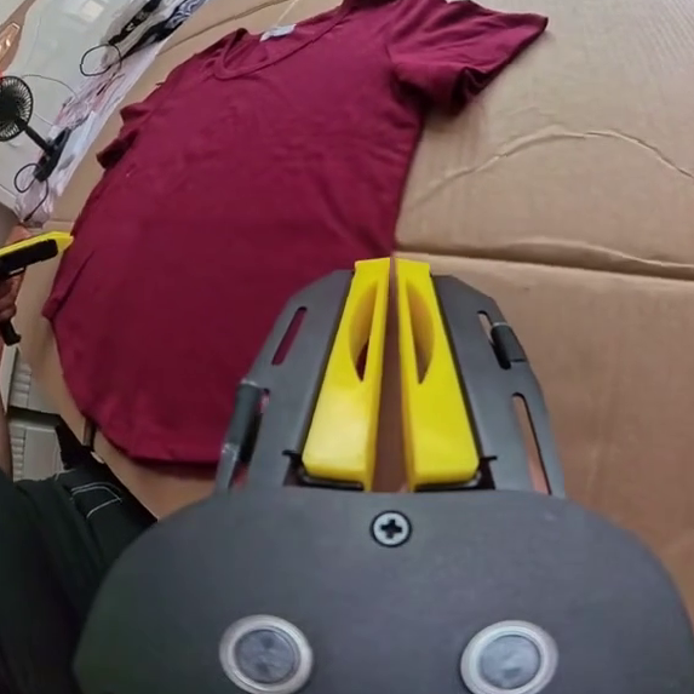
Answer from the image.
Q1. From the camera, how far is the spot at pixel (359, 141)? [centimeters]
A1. 25.5

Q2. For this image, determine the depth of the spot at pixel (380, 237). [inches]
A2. 9.1

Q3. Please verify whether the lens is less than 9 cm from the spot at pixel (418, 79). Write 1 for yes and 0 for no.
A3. 0

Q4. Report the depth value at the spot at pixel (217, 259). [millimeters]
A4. 292

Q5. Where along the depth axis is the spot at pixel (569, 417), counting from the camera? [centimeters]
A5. 16.7

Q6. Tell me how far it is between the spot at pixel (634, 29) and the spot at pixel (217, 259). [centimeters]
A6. 49.1

